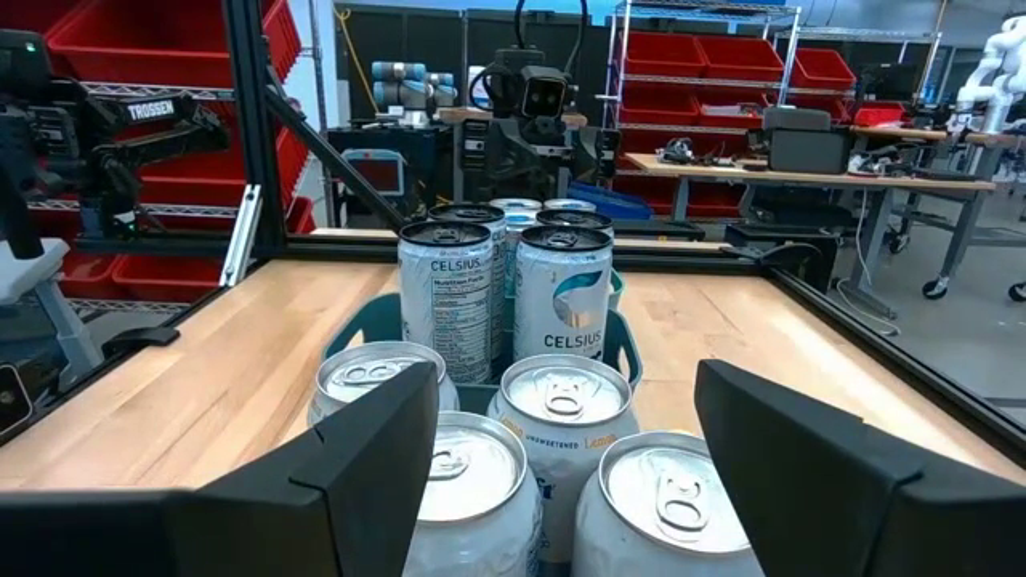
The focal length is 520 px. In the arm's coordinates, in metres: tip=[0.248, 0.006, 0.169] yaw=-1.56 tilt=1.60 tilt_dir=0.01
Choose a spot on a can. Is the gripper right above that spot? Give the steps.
Can: at (653, 507)
Spot straight below the gripper: below the image
Error right in the image ≈ 0.034 m
Error up in the image ≈ 0.030 m
Image right, in the arm's axes = (cos(yaw), sin(yaw)) = (cos(-1.56), sin(-1.56)) = (0.011, -1.000)
Image up, in the arm's axes = (-sin(yaw), cos(yaw)) = (1.000, 0.011)
Move = error right · image right + error up · image up = 0.034 · (0.011, -1.000) + 0.030 · (1.000, 0.011) = (0.030, -0.034) m
Goal = tip + move = (0.248, 0.006) + (0.030, -0.034) = (0.278, -0.028) m
Distance to move = √(0.030² + (-0.034)²) = 0.045 m
Lined up (within 0.02 m)? 0.045 ≥ 0.02, so no
